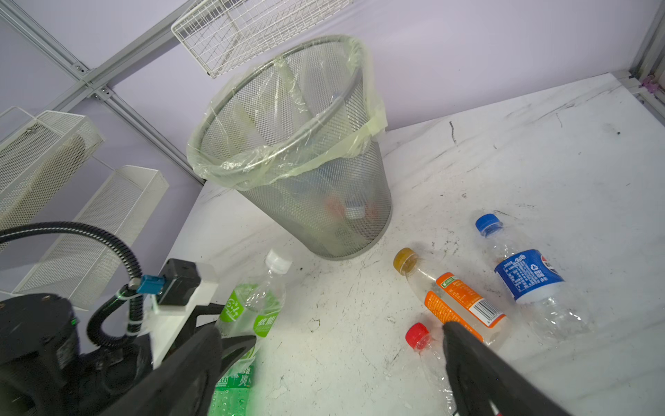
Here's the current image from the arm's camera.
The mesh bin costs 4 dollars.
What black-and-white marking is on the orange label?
A barcode

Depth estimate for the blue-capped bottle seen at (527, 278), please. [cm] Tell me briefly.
The blue-capped bottle seen at (527, 278) sits about 27.8 centimetres away.

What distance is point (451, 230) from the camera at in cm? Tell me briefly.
Its depth is about 40.4 centimetres.

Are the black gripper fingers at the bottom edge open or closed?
Open, spread apart

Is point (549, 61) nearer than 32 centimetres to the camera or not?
no

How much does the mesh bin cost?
The mesh bin costs 4 dollars.

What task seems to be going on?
Plastic bottles seem to be getting cleared from the table into a mesh bin.

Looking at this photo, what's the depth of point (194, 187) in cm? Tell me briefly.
Roughly 87.4 centimetres from the viewpoint.

